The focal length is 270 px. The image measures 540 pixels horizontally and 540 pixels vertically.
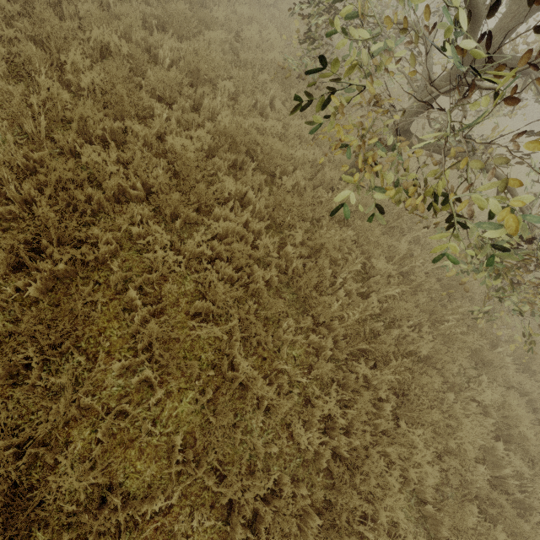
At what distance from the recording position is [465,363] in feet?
16.6

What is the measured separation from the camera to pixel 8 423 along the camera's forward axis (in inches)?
107

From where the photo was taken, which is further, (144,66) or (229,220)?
(144,66)

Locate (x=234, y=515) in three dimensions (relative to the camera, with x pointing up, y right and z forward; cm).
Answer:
(-270, -38, 296)

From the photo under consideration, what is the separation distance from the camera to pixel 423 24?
4699mm

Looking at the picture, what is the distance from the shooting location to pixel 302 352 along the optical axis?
169 inches

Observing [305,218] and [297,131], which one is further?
[297,131]

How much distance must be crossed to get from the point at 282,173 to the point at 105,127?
3.28 meters

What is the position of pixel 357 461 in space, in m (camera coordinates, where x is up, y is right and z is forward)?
(-2.52, 1.15, 3.54)

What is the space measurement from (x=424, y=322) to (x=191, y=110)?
6.43 metres

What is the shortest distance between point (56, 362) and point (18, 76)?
4851 millimetres

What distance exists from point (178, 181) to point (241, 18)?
647 centimetres

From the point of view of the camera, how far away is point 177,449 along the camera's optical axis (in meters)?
2.99

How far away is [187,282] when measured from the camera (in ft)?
13.3

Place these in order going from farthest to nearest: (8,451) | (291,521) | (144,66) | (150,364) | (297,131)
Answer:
(297,131)
(144,66)
(150,364)
(291,521)
(8,451)

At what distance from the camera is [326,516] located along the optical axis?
326 cm

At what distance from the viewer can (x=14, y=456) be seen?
2.52 meters

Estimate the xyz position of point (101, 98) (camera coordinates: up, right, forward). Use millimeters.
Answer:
(3063, -3003, 4816)

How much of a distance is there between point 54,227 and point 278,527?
4.32m

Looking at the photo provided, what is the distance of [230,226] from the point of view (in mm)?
4410

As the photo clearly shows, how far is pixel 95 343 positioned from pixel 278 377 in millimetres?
2396

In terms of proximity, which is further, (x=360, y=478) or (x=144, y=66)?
(x=144, y=66)

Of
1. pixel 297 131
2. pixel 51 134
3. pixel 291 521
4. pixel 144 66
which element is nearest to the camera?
pixel 291 521
